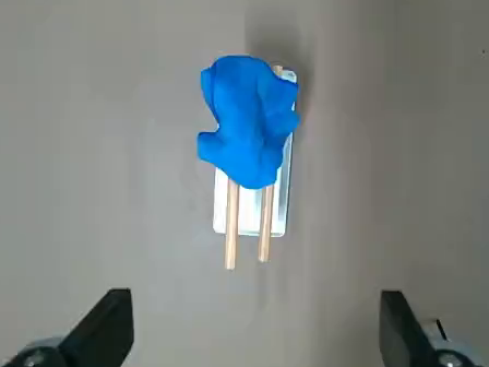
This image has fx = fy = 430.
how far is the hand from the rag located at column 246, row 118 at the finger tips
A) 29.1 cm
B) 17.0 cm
A
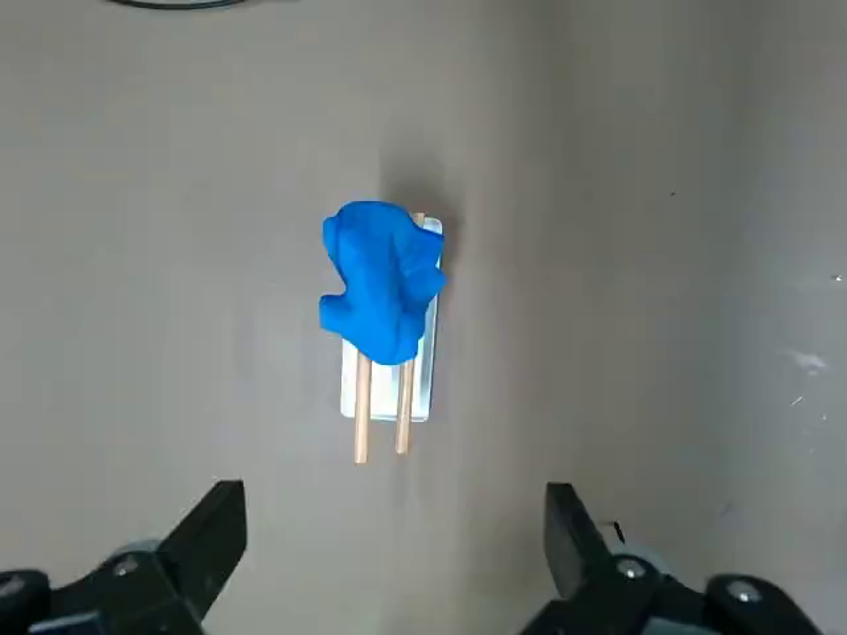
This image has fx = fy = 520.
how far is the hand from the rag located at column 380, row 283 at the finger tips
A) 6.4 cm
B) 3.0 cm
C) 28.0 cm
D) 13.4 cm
C
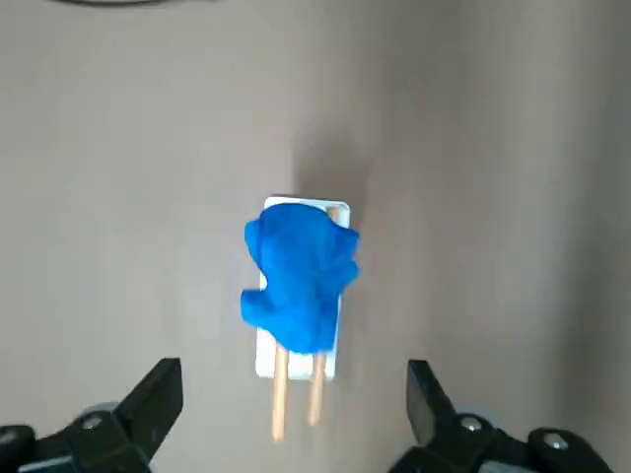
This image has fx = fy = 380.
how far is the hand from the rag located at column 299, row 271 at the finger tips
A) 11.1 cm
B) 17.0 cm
B
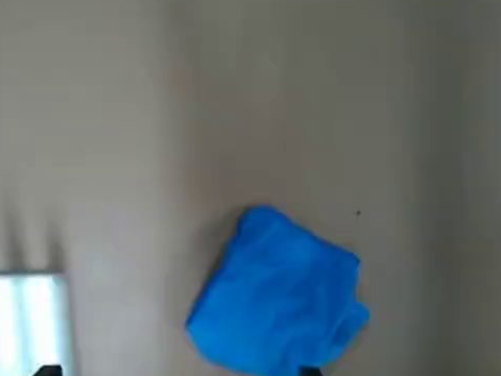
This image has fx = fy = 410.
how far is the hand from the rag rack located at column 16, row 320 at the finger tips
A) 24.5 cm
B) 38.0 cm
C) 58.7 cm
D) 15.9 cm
A
